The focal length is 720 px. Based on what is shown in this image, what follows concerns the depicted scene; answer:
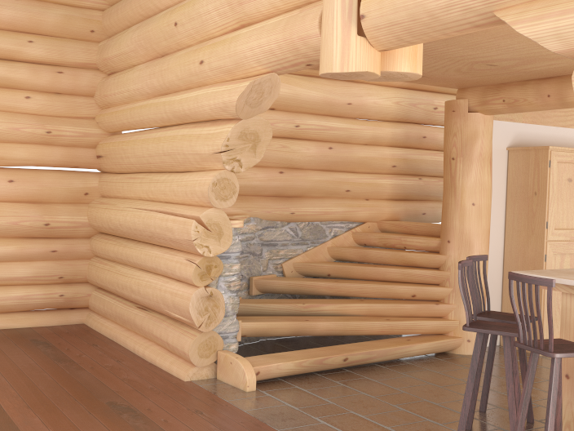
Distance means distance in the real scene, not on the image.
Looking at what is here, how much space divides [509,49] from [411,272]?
320 cm

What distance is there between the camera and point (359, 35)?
4.86 meters

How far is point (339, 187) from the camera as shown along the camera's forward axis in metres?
9.02

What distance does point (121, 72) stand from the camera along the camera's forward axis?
336 inches

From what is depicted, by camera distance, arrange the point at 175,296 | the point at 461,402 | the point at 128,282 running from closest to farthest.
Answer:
the point at 461,402
the point at 175,296
the point at 128,282

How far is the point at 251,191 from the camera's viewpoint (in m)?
8.39

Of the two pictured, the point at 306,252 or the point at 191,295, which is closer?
the point at 191,295

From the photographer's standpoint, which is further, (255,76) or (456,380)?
(456,380)

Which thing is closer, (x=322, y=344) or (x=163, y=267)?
(x=163, y=267)

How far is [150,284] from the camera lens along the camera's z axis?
7.51m

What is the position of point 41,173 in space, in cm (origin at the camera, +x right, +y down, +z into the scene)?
(-309, -53, 896)

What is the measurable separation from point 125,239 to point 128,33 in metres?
2.38

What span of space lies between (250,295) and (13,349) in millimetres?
2698

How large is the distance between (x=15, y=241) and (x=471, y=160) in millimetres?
5548

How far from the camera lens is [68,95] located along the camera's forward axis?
29.5ft

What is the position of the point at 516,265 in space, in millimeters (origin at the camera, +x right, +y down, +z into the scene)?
(2727, 597, 8778)

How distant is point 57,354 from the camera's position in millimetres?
7523

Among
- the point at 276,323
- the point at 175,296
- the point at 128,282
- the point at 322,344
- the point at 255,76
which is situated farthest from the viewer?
the point at 322,344

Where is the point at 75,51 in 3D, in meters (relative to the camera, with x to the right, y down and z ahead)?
(-2.66, -2.05, 8.94)

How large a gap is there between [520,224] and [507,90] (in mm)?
1743

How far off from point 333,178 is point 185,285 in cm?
283

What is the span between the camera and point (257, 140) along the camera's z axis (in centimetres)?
653

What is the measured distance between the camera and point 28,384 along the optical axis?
20.9ft
